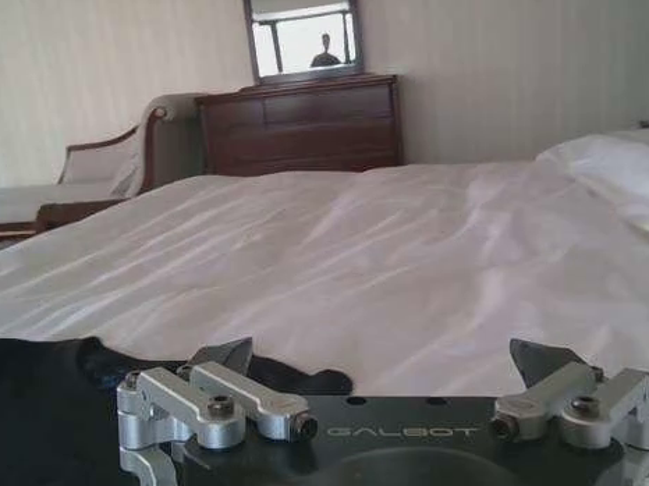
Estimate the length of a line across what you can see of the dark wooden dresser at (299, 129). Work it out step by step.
Real span ≈ 112.7 cm
Edge pixels: (205, 140), (399, 118)
Span in pixels = √((399 − 205)² + (140 − 118)²) = 195 px
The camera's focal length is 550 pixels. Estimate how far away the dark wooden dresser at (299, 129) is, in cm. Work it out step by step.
Distance from the camera = focal length × real span / span in pixels = 550 × 112.7 / 195 = 317.9 cm
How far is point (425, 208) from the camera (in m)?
1.023
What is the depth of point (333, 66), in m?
3.404
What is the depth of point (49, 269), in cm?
86.8
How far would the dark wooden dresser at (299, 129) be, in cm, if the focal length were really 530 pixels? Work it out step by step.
Distance from the camera = focal length × real span / span in pixels = 530 × 112.7 / 195 = 306.3 cm
